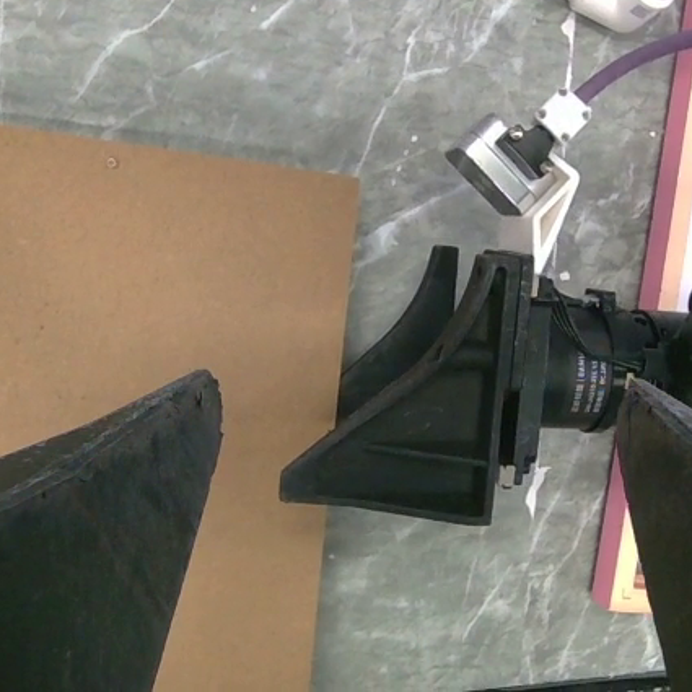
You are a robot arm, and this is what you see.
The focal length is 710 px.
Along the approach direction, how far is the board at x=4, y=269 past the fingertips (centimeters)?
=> 13.8
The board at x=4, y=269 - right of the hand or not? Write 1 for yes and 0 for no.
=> 0
